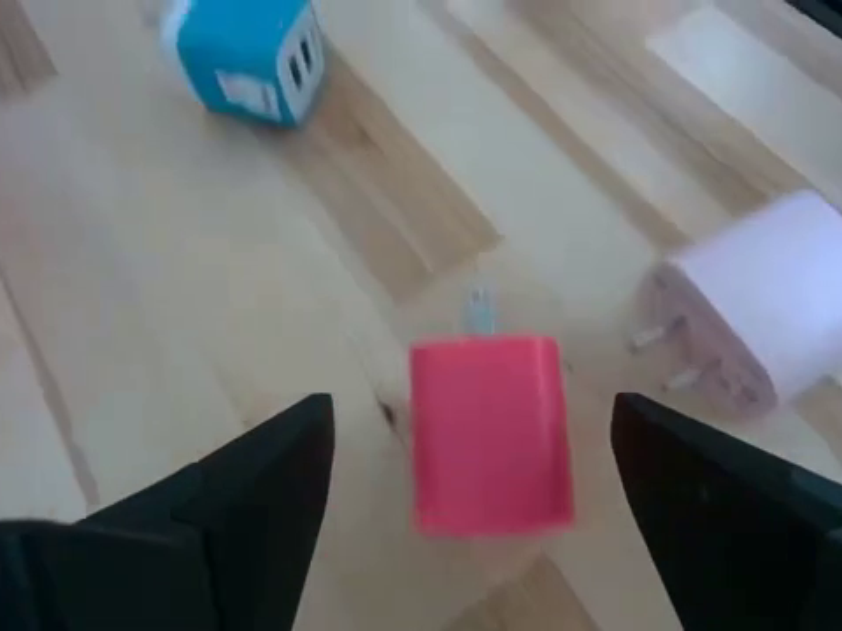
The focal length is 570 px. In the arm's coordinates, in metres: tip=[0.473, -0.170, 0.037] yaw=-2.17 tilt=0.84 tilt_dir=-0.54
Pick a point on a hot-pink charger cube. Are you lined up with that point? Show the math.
Hot-pink charger cube: at (495, 435)
Going straight down, the gripper lands at: (479, 423)
Error right in the image ≈ 0.003 m
Error up in the image ≈ -0.002 m
Image right, in the arm's axes = (cos(yaw), sin(yaw)) = (cos(-2.17), sin(-2.17)) = (-0.564, -0.826)
Image up, in the arm's axes = (-sin(yaw), cos(yaw)) = (0.826, -0.564)
Move = error right · image right + error up · image up = 0.003 · (-0.564, -0.826) + (-0.002) · (0.826, -0.564) = (-0.003, -0.001) m
Goal = tip + move = (0.473, -0.170) + (-0.003, -0.001) = (0.470, -0.171) m
Distance to move = √((-0.003)² + (-0.001)²) = 0.003 m
Lined up (within 0.02 m)? 0.003 < 0.02, so yes
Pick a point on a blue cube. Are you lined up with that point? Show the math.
Blue cube: at (242, 63)
Going straight down, the gripper lands at: (479, 423)
Error right in the image ≈ -0.065 m
Error up in the image ≈ 0.113 m
Image right, in the arm's axes = (cos(yaw), sin(yaw)) = (cos(-2.17), sin(-2.17)) = (-0.564, -0.826)
Image up, in the arm's axes = (-sin(yaw), cos(yaw)) = (0.826, -0.564)
Move = error right · image right + error up · image up = -0.065 · (-0.564, -0.826) + 0.113 · (0.826, -0.564) = (0.130, -0.010) m
Goal = tip + move = (0.473, -0.170) + (0.130, -0.010) = (0.603, -0.180) m
Distance to move = √(0.130² + (-0.010)²) = 0.130 m
Lined up (within 0.02 m)? 0.130 ≥ 0.02, so no
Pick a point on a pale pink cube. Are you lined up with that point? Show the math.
Pale pink cube: at (783, 316)
Going straight down, the gripper lands at: (479, 423)
Error right in the image ≈ 0.069 m
Error up in the image ≈ 0.025 m
Image right, in the arm's axes = (cos(yaw), sin(yaw)) = (cos(-2.17), sin(-2.17)) = (-0.564, -0.826)
Image up, in the arm's axes = (-sin(yaw), cos(yaw)) = (0.826, -0.564)
Move = error right · image right + error up · image up = 0.069 · (-0.564, -0.826) + 0.025 · (0.826, -0.564) = (-0.018, -0.071) m
Goal = tip + move = (0.473, -0.170) + (-0.018, -0.071) = (0.455, -0.241) m
Distance to move = √((-0.018)² + (-0.071)²) = 0.073 m
Lined up (within 0.02 m)? 0.073 ≥ 0.02, so no
